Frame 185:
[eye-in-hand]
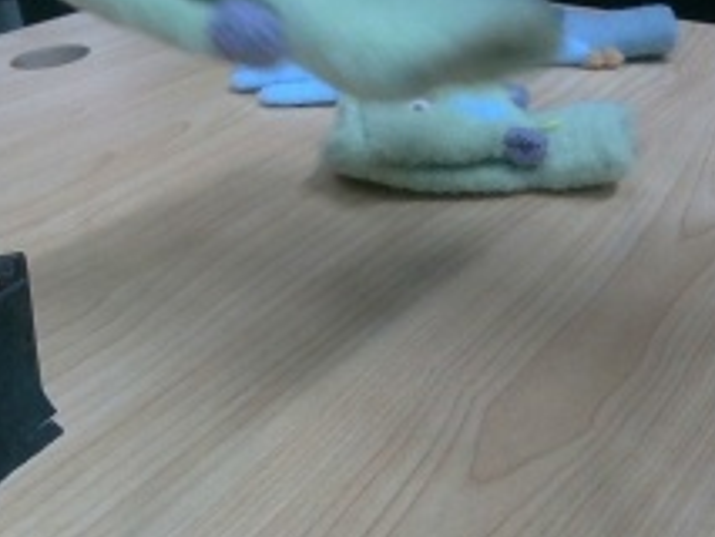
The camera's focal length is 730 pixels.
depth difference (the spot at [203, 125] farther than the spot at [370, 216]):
0.080 m
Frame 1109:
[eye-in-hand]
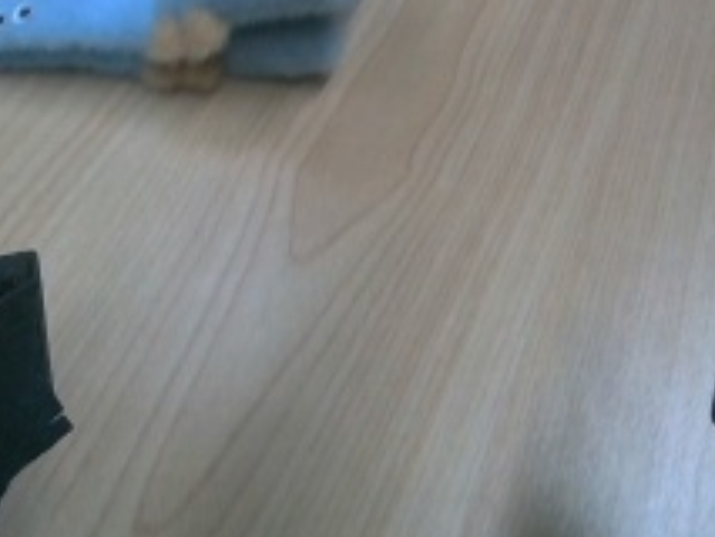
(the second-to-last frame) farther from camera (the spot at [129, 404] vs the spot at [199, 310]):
the spot at [199, 310]
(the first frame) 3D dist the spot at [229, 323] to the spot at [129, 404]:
0.040 m
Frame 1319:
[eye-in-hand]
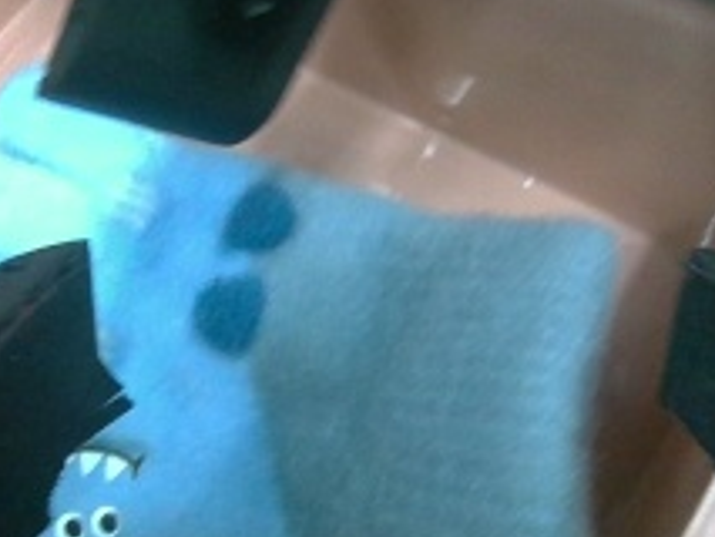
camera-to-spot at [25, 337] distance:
0.076 m
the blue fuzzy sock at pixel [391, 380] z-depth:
0.112 m
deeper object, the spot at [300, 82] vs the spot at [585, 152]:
the spot at [300, 82]
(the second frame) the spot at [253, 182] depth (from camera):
0.160 m
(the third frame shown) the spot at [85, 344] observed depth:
0.092 m
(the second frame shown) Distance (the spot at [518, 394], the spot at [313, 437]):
0.038 m
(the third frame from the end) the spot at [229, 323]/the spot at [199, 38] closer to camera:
the spot at [199, 38]
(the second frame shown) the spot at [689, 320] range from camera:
0.143 m
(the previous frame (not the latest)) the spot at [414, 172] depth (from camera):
0.163 m
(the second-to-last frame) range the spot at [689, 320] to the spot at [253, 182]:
0.093 m
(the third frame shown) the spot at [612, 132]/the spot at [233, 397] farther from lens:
the spot at [612, 132]
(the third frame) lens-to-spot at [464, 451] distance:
0.105 m
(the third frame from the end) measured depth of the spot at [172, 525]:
0.157 m
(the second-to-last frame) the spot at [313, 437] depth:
0.128 m
